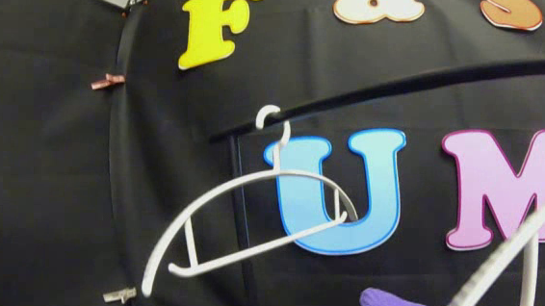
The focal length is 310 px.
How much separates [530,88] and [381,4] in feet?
1.483

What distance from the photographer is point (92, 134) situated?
83.6cm

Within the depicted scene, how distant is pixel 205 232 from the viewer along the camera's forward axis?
0.800m

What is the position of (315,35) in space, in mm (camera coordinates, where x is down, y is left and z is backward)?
(-353, -99, -745)

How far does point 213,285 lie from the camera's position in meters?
0.788

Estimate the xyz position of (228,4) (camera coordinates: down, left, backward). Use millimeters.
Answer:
(-524, 146, -842)

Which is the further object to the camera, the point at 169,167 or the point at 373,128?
the point at 169,167

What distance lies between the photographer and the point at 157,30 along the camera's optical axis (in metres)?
0.911

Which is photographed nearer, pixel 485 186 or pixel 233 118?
pixel 485 186

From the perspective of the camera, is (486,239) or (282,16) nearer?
(486,239)

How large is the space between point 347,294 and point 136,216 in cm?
65.7

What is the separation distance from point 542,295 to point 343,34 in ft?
3.068

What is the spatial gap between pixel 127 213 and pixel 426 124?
2.815 feet

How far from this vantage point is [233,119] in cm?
78.9

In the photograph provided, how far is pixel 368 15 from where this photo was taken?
713 mm

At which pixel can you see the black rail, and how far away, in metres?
[427,78], 0.227 metres

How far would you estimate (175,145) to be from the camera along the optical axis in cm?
84.3

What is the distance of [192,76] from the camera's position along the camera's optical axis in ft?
2.764
